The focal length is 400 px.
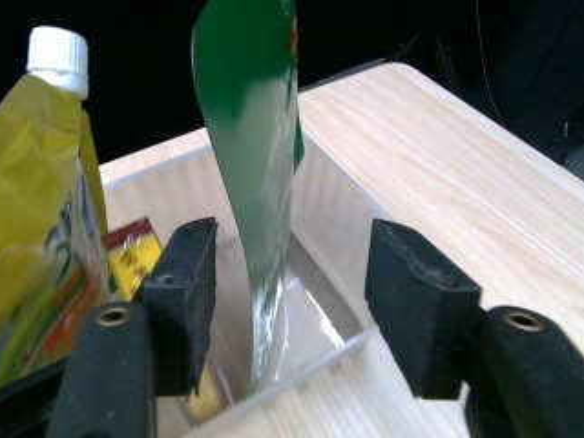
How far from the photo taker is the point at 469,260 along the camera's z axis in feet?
1.05

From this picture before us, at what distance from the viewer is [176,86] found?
2.840 ft

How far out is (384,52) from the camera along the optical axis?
1251 mm

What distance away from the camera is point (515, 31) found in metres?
1.12

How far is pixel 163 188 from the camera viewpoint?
26.1 centimetres

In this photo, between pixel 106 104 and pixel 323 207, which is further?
pixel 106 104

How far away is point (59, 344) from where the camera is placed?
14.9 centimetres

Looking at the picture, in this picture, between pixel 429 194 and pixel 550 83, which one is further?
pixel 550 83

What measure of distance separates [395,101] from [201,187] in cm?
26.7

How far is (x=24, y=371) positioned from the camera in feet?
0.41

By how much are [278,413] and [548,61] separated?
1.21 m

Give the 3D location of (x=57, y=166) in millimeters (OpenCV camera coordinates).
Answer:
(-78, -17, 124)

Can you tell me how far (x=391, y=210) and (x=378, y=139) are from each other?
0.09m

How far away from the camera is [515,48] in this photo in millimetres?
1137

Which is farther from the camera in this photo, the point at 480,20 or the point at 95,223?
the point at 480,20

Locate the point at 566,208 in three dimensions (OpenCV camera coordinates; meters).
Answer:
(0.229, -0.008, 0.354)

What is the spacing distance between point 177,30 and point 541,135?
1.04 metres
